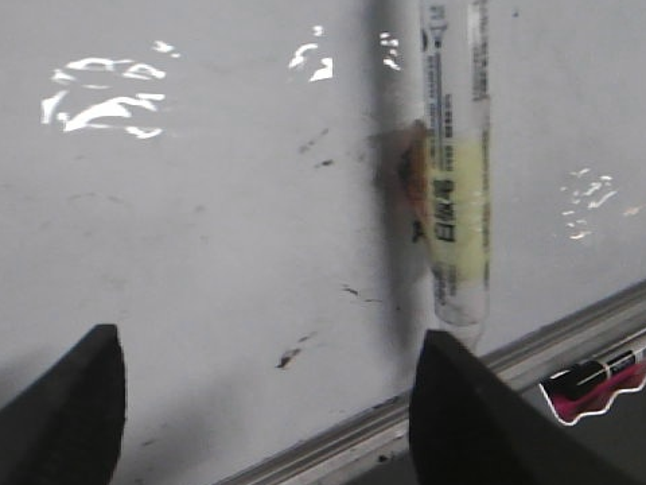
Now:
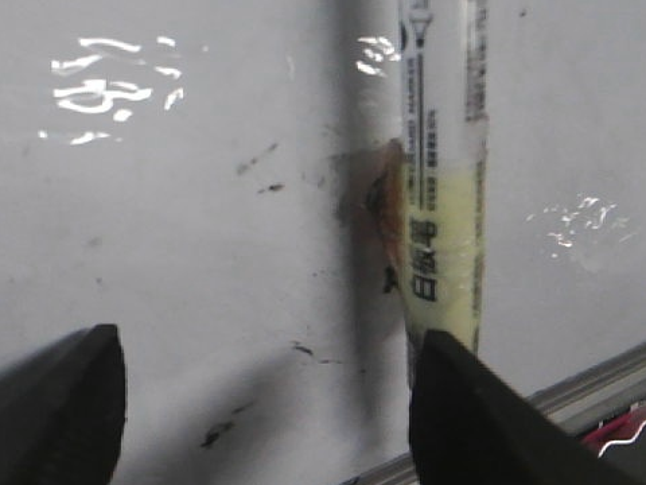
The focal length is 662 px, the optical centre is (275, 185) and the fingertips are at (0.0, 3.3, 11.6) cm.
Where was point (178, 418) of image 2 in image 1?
[259, 345]
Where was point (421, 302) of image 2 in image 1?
[443, 243]
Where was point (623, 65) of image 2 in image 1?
[601, 50]
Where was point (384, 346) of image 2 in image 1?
[414, 287]
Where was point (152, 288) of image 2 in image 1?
[239, 244]
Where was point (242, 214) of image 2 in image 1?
[303, 185]
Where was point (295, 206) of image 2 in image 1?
[342, 177]
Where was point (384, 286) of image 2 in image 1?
[412, 236]
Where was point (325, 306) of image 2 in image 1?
[367, 256]
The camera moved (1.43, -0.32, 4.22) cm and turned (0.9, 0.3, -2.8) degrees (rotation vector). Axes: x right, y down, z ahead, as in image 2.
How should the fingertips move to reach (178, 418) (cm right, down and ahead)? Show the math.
Match in image 1: (259, 345)
Lens distortion: small
Corrected for the turn = (259, 345) rotated by (-0.9, -0.3, 2.8) degrees = (247, 355)
Shift in x = 247 - 178 = 69 px
Pixels from centre = 247 - 275 = -28 px
Depth = (focal length * move right - pixels from centre * move ahead) / shift = (662 * 1.43 - (-28) * 4.22) / 69 = (946.66 - (-118.16)) / 69 = 1064.82 / 69 = 15.4 cm
Right of the camera = (x - centre x) * depth / focal length = (178 - 275) * 15.4 / 662 = -2.3 cm
Down from the camera = (y - centre y) * depth / focal length = (418 - 185) * 15.4 / 662 = 5.4 cm
From the fingertips = (right, down, depth) - fingertips = (-2.3, 5.4, 15.4) - (0.0, 3.3, 11.6) = (-2.3, 2.1, 3.8) cm
Between the fingers? no
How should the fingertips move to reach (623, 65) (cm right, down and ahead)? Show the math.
Match in image 1: (601, 50)
Lens distortion: small
Corrected for the turn = (601, 50) rotated by (-0.9, -0.3, 2.8) degrees = (602, 77)
Shift in x = 602 - 623 = -21 px
Pixels from centre = 602 - 275 = 327 px
Depth = (focal length * move right - pixels from centre * move ahead) / shift = (662 * 1.43 - 327 * 4.22) / (-21) = (946.66 - 1379.94) / (-21) = -433.28 / (-21) = 20.6 cm
Right of the camera = (x - centre x) * depth / focal length = (623 - 275) * 20.6 / 662 = 10.8 cm
Down from the camera = (y - centre y) * depth / focal length = (65 - 185) * 20.6 / 662 = -3.7 cm
From the fingertips = (right, down, depth) - fingertips = (10.8, -3.7, 20.6) - (0.0, 3.3, 11.6) = (10.8, -7.0, 9.0) cm
Between the fingers? no
